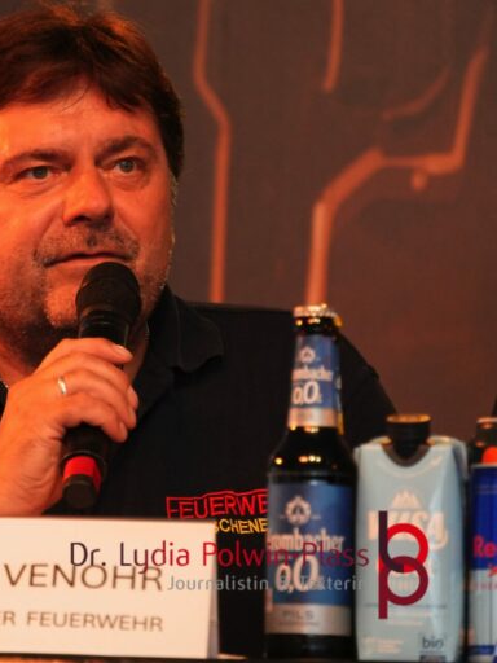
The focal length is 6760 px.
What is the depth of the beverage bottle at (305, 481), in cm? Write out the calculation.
Edges: (315, 306), (309, 657)
Actual size ≈ 23.6 cm
Size in pixels = √((315 − 309)² + (657 − 306)²) = 351 px
Distance = focal length × actual size ÷ size in pixels = 6760 × 23.6 ÷ 351 = 454.5 cm
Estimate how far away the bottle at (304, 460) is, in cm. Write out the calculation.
Edges: (313, 306), (308, 658)
Actual size ≈ 23.7 cm
Size in pixels = √((313 − 308)² + (658 − 306)²) = 352 px
Distance = focal length × actual size ÷ size in pixels = 6760 × 23.7 ÷ 352 = 455.1 cm
